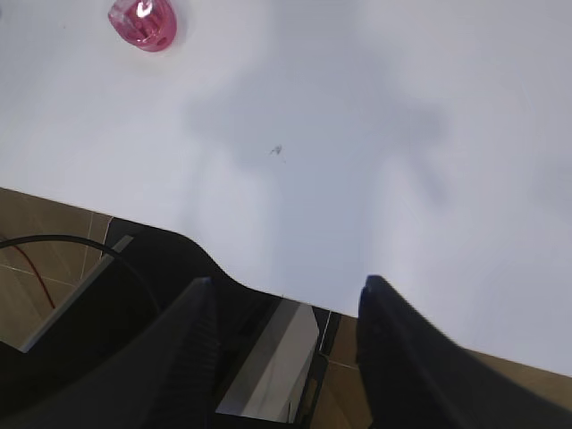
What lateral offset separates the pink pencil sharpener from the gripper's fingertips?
left 8.3 cm

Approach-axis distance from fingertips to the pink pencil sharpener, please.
about 20.5 cm

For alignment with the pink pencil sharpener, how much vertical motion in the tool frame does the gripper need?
up 5.8 cm

